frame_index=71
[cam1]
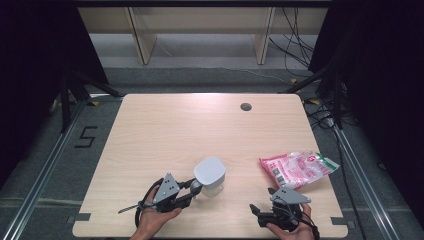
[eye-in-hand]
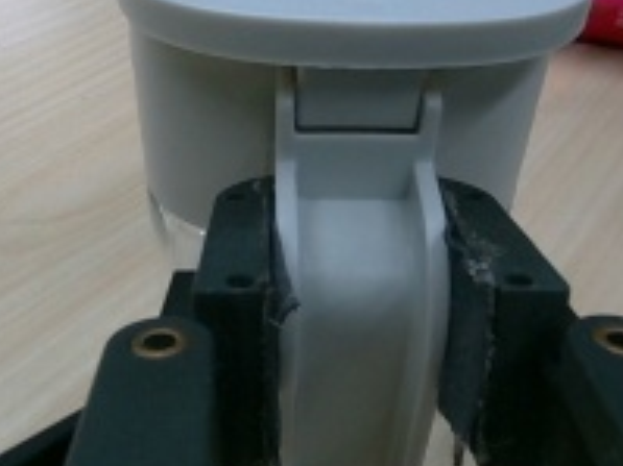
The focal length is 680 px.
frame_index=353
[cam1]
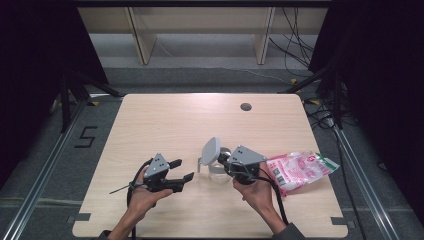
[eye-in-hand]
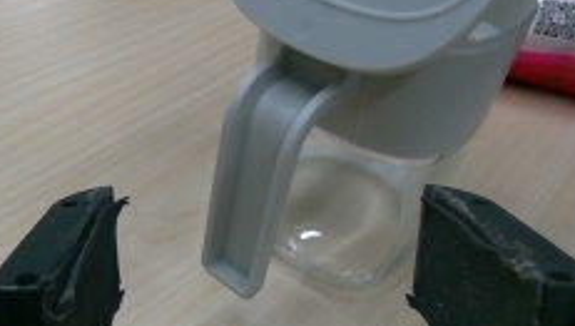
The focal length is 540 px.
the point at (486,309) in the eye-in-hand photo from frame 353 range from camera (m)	0.08
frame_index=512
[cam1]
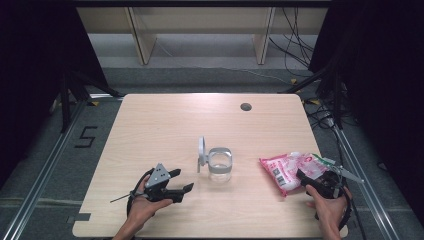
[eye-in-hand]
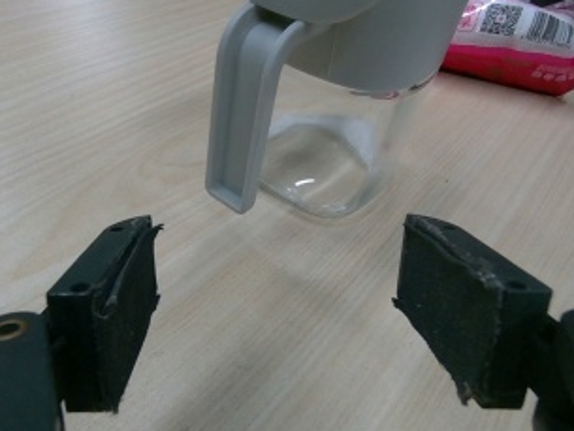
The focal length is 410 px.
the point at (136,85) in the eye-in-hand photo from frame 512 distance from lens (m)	0.26
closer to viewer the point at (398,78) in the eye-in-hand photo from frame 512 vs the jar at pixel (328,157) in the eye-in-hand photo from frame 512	point at (398,78) in the eye-in-hand photo from frame 512
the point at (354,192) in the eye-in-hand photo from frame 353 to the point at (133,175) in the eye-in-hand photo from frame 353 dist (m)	0.10
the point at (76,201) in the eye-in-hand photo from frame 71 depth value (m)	0.23
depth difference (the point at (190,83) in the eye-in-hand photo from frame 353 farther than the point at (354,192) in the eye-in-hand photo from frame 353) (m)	0.05
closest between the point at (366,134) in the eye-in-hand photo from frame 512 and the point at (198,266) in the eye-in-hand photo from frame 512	point at (198,266) in the eye-in-hand photo from frame 512
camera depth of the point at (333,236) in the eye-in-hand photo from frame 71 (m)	0.09
